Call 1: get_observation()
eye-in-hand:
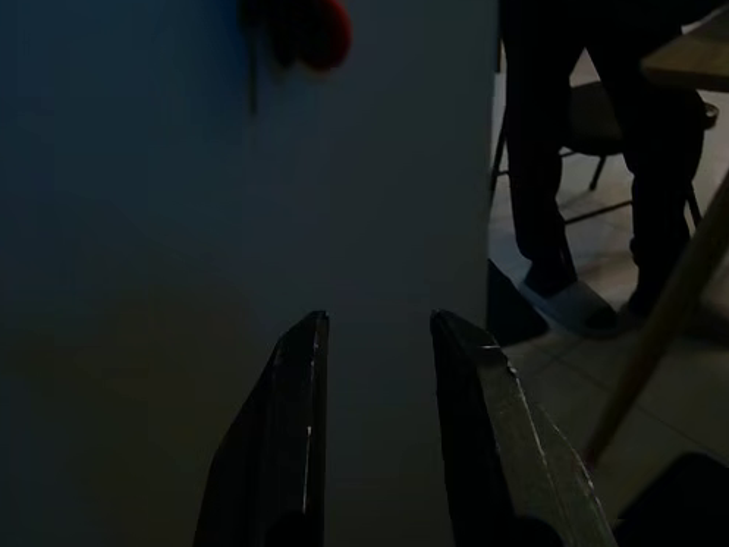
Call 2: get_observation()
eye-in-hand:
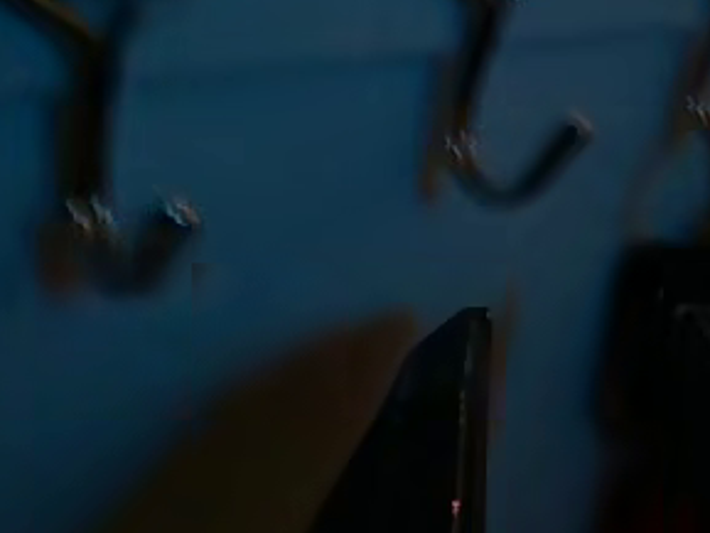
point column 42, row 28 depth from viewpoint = 8 cm.
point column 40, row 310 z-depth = 9 cm.
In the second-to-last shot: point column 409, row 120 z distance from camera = 34 cm.
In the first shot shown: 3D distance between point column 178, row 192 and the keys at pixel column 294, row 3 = 10 cm.
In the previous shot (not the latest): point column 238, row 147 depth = 28 cm.
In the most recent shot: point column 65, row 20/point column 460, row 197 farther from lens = Point column 460, row 197.
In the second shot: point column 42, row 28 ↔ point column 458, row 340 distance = 5 cm.
